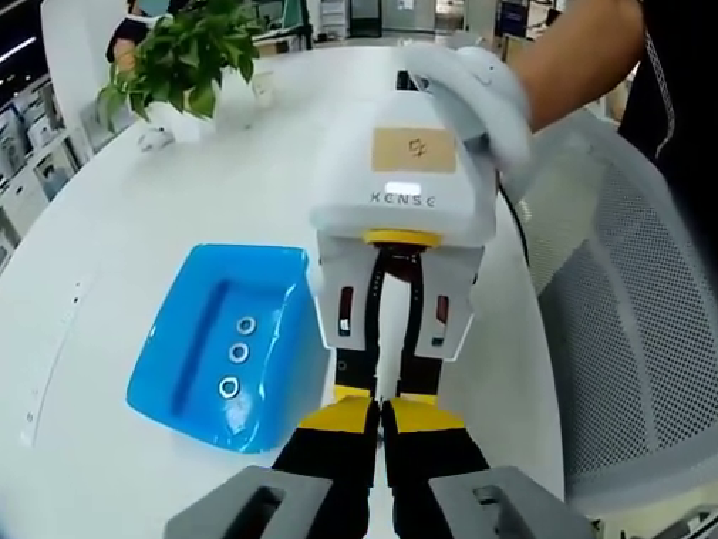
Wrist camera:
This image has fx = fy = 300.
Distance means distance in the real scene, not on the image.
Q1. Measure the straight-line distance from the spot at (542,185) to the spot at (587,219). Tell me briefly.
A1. That's roughly 9.0cm.

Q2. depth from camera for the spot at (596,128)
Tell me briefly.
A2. About 24.2cm.

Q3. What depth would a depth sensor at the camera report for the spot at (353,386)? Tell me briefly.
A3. About 15.7cm from the camera.

